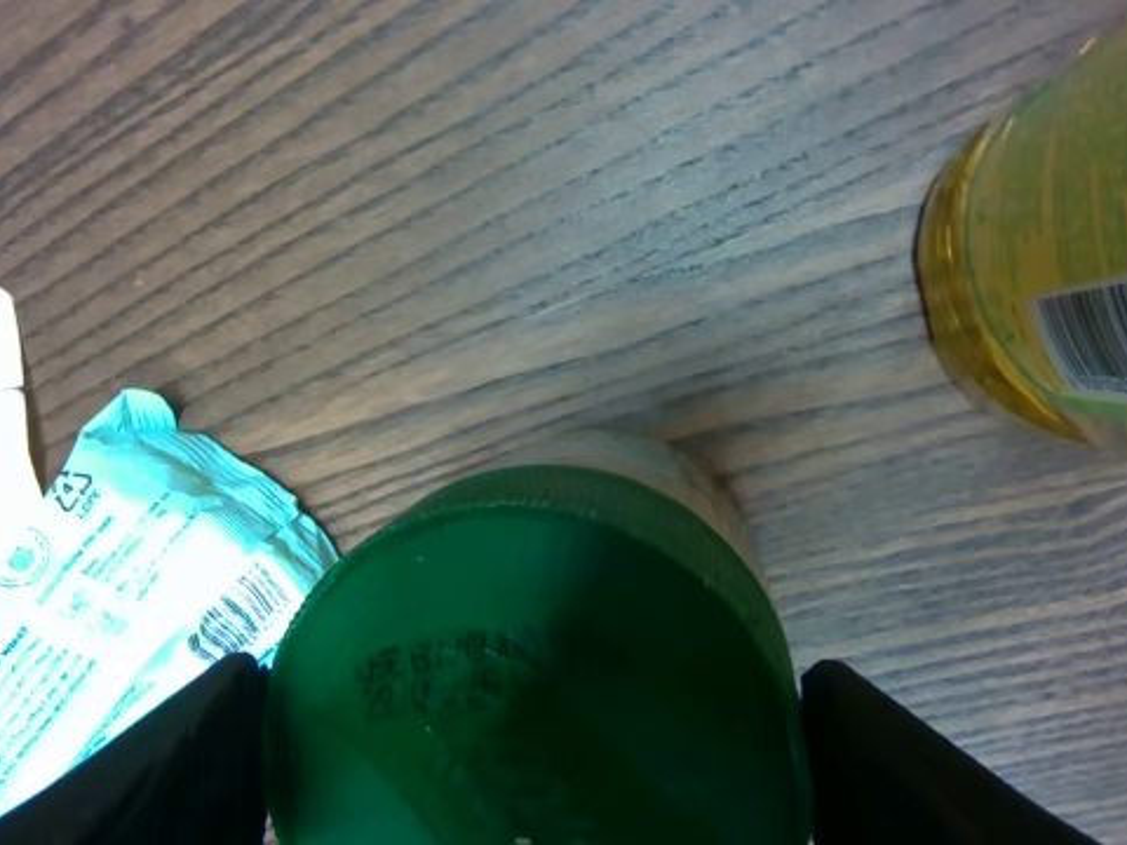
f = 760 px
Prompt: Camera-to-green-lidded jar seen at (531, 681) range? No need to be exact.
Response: 0.08 m

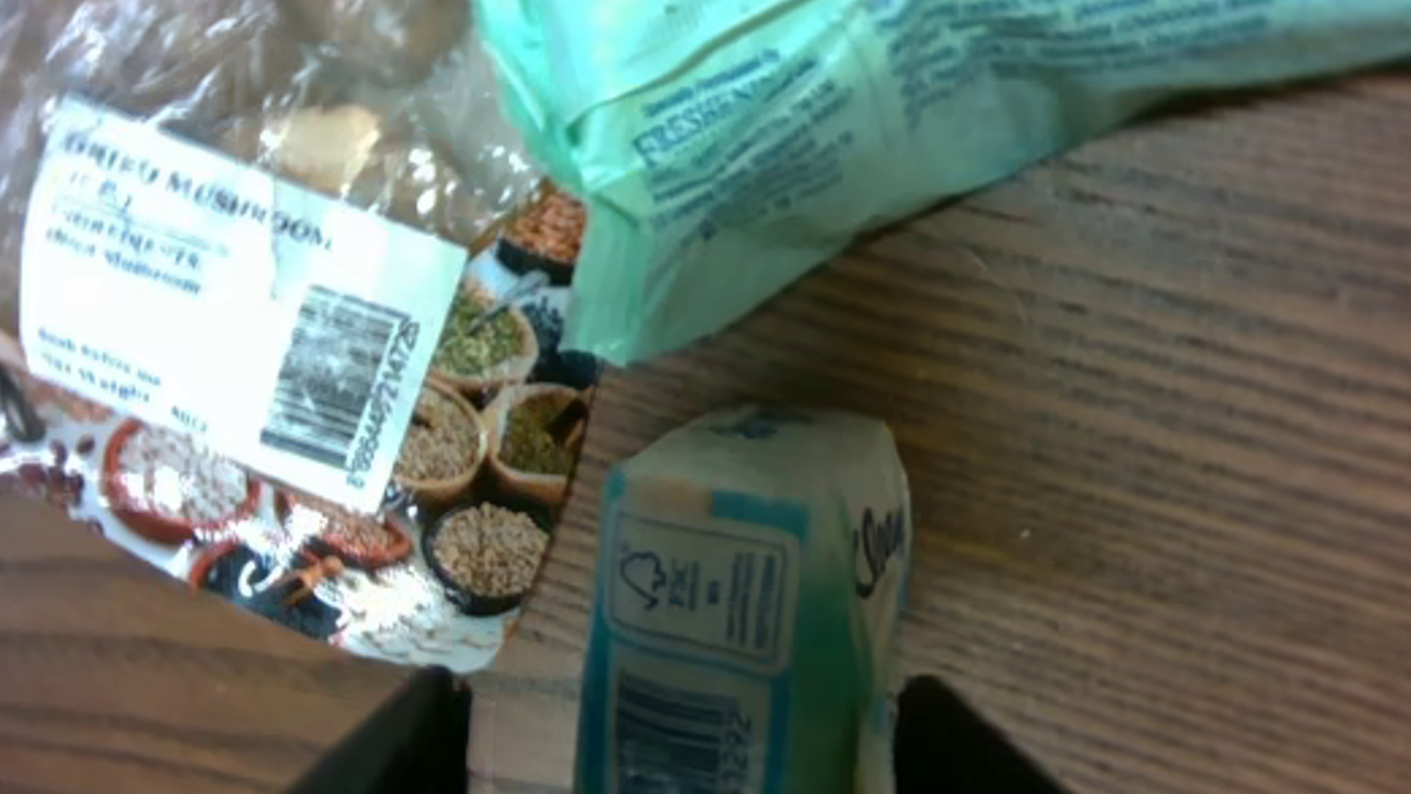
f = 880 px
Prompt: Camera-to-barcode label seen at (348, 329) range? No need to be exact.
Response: 0.11 m

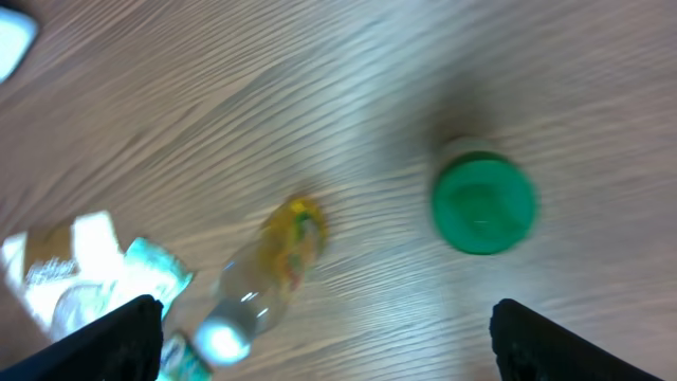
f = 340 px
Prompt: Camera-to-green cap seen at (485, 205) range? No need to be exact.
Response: 0.21 m

